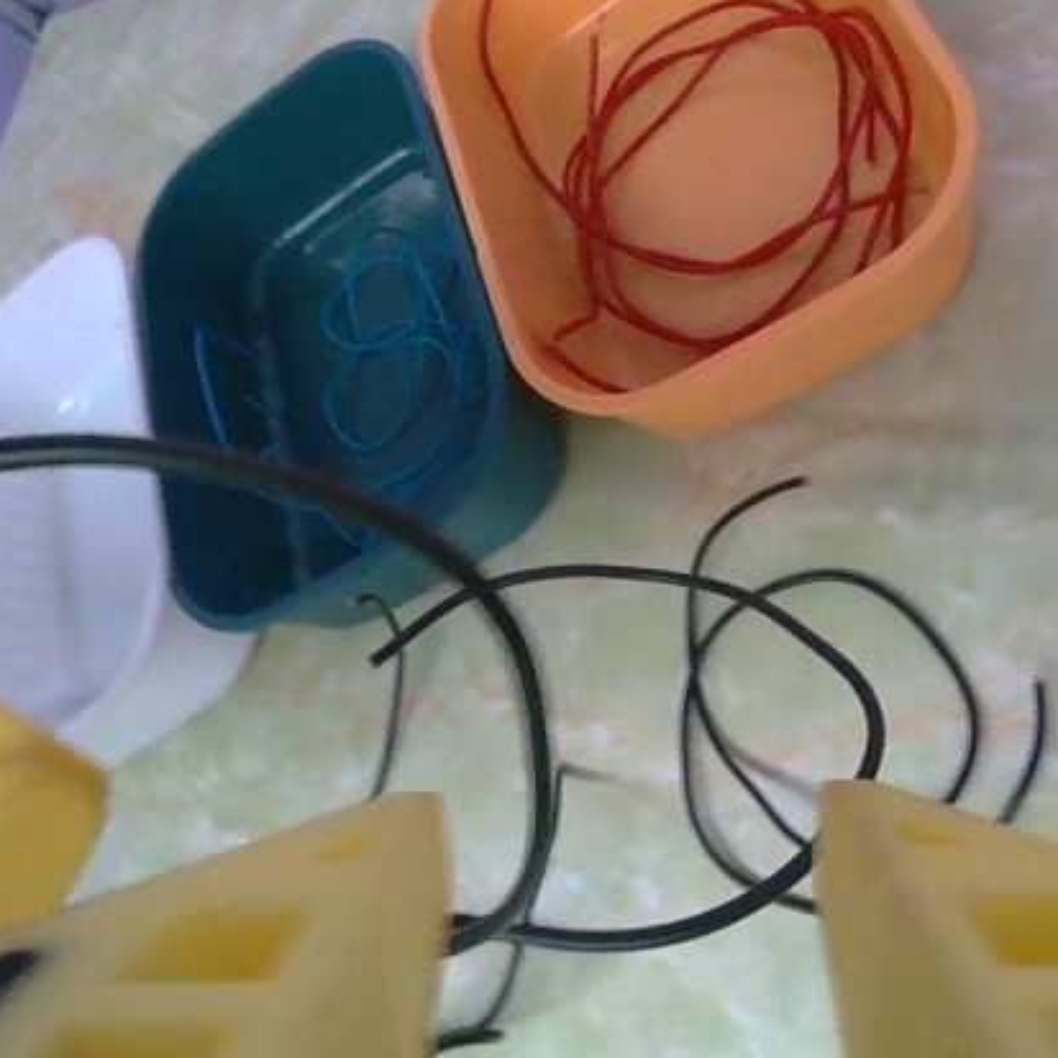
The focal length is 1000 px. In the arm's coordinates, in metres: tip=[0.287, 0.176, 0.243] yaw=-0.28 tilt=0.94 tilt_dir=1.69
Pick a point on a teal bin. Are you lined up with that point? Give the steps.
Teal bin: at (318, 334)
Where the gripper would land, going straight down: (1016, 851)
Error right in the image: about -0.276 m
Error up in the image: about 0.236 m
Image right, in the arm's axes = (cos(yaw), sin(yaw)) = (cos(-0.28), sin(-0.28)) = (0.961, -0.276)
Image up, in the arm's axes = (-sin(yaw), cos(yaw)) = (0.276, 0.961)
Move = error right * image right + error up * image up = -0.276 * (0.961, -0.276) + 0.236 * (0.276, 0.961) = (-0.200, 0.303) m
Target = tip + move = (0.287, 0.176) + (-0.200, 0.303) = (0.087, 0.479) m
Length of the move = sqrt((-0.200)^2 + 0.303^2) = 0.363 m
Lined up (within 0.02 m)? 0.363 >= 0.02, so no
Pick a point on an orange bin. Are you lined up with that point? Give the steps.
Orange bin: at (741, 162)
Where the gripper would land, going straight down: (1016, 851)
Error right in the image: about -0.059 m
Error up in the image: about 0.253 m
Image right, in the arm's axes = (cos(yaw), sin(yaw)) = (cos(-0.28), sin(-0.28)) = (0.961, -0.276)
Image up, in the arm's axes = (-sin(yaw), cos(yaw)) = (0.276, 0.961)
Move = error right * image right + error up * image up = -0.059 * (0.961, -0.276) + 0.253 * (0.276, 0.961) = (0.013, 0.259) m
Target = tip + move = (0.287, 0.176) + (0.013, 0.259) = (0.300, 0.435) m
Length of the move = sqrt(0.013^2 + 0.259^2) = 0.259 m
Lined up (within 0.02 m)? 0.259 >= 0.02, so no
